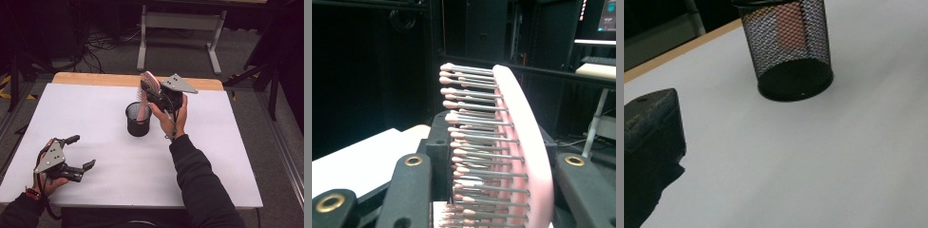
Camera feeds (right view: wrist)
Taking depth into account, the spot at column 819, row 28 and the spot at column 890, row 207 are 6.5 inches apart.
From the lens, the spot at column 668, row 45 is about 71.2 inches away.
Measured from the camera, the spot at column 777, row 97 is 11.5 inches away.
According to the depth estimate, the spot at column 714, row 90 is 13.6 inches from the camera.
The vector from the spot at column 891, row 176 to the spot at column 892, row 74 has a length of 5.6 inches.
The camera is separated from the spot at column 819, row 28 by 10.4 inches.
